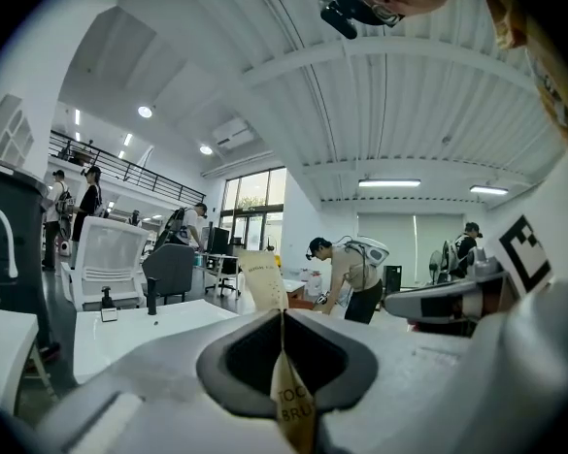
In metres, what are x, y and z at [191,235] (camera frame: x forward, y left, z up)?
(1.995, 1.412, -0.118)

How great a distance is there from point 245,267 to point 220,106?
580.3 cm

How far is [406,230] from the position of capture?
3397 mm

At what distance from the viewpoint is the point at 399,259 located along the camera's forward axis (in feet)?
10.877

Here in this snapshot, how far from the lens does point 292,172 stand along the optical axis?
2502 millimetres

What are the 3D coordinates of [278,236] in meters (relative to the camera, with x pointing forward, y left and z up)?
(4.956, 0.197, -0.317)

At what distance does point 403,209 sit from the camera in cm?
341.5

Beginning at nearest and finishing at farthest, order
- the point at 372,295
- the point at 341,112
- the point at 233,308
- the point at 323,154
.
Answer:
1. the point at 372,295
2. the point at 341,112
3. the point at 233,308
4. the point at 323,154

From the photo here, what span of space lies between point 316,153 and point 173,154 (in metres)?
6.009

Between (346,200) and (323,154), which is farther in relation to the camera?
(346,200)

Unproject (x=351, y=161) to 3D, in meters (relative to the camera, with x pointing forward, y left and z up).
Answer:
(2.319, -1.184, 1.145)

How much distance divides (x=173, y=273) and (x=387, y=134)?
9.506ft

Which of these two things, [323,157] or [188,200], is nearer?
[323,157]

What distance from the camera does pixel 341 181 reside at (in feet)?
10.136

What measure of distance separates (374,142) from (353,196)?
2057 millimetres

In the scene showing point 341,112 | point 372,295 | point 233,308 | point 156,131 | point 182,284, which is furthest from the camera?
point 156,131

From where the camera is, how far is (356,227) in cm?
382.7

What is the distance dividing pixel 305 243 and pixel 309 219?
2.462ft

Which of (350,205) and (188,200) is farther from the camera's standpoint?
(188,200)

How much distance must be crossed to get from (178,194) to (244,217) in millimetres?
3133

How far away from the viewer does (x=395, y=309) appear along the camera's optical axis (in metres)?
0.126

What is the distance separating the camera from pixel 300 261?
13.810 ft

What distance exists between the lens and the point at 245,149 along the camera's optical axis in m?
5.613
